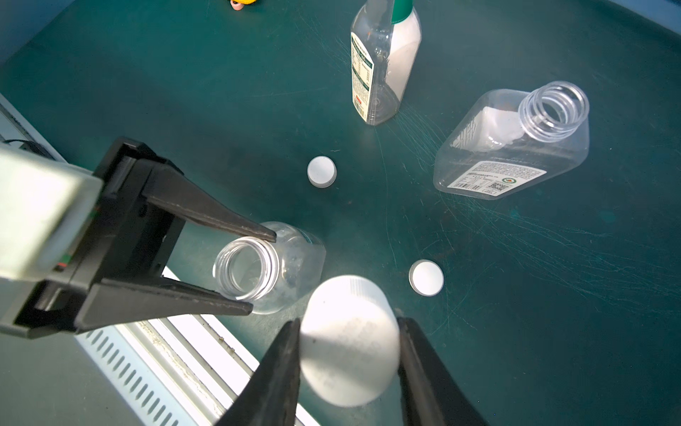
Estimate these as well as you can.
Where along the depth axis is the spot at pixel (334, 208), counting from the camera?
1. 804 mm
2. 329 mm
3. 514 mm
2
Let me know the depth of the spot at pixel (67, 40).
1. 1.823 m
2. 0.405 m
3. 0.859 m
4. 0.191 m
2
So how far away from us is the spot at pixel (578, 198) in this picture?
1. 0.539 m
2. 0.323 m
2
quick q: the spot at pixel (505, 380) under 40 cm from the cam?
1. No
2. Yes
2
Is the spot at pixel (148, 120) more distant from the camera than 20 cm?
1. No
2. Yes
2
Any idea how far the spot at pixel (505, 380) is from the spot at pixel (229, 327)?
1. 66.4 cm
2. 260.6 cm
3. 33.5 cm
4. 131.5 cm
3
